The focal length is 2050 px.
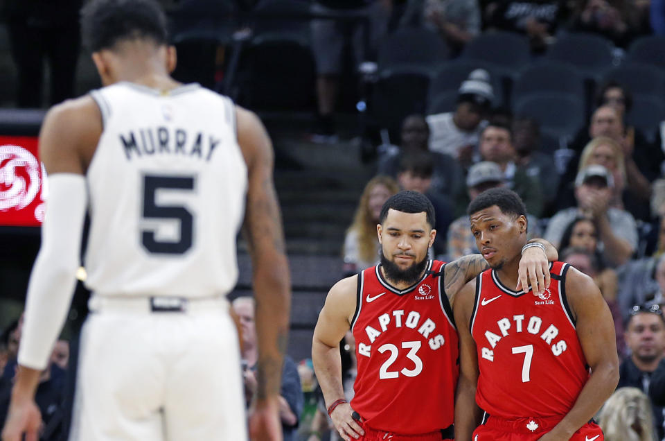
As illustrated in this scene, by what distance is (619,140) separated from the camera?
19.3 meters

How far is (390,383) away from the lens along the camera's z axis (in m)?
10.2

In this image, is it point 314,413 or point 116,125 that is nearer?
point 116,125

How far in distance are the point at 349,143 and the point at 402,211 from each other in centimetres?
1140

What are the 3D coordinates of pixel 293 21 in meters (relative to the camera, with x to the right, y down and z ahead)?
(-0.44, -2.22, 22.86)

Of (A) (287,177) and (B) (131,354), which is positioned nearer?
(B) (131,354)

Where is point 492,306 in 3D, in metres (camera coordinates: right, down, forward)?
(0.76, 0.41, 9.75)

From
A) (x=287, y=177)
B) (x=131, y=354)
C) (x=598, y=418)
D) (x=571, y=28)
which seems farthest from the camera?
(x=571, y=28)

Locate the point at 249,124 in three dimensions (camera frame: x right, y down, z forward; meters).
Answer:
(-0.26, -0.30, 6.48)

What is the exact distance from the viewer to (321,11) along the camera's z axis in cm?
2267

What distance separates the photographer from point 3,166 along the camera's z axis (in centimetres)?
1442

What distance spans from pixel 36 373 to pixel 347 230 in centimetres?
1324

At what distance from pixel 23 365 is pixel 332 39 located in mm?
16817

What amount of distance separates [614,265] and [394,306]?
6770 millimetres

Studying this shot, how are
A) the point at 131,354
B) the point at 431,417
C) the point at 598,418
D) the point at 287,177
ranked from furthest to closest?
1. the point at 287,177
2. the point at 598,418
3. the point at 431,417
4. the point at 131,354

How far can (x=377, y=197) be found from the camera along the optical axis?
1659 centimetres

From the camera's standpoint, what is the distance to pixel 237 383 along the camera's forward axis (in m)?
6.27

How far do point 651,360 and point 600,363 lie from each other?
4384 millimetres

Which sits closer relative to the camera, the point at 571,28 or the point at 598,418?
the point at 598,418

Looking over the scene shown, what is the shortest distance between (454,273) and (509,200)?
2.27 feet

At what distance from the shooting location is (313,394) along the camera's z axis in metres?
15.0

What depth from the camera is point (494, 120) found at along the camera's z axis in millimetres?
19641

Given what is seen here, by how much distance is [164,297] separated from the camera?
19.7ft
